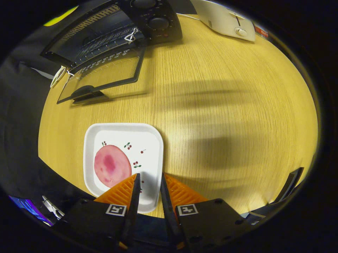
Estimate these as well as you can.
- Straight-line distance, the white square plate seen at <149, 140> to the spot at pixel <136, 179>, in mm?
- approx. 64 mm
- Work out how far the white square plate seen at <149, 140> is from the camera's viewpoint. Report lengths in mm.
- approx. 154 mm
- Compute the depth of the spot at pixel <223, 99> in camera coordinates. Report lengths in mm.
- approx. 140 mm
- Need depth of the spot at pixel <236, 143> from the camera. Report lengths in mm.
- approx. 128 mm
- How far from the camera would you say the spot at pixel <158, 121> is, in mm?
- approx. 157 mm
- Is the spot at pixel <122, 107> at a shallower depth than the spot at pixel <195, 115>?
- no
- If I'm looking through this camera, how far away is the spot at pixel <136, 179>, in mm?
- approx. 119 mm
- How far is the spot at pixel <224, 186> from me, looking through this camera, in mm?
- approx. 122 mm
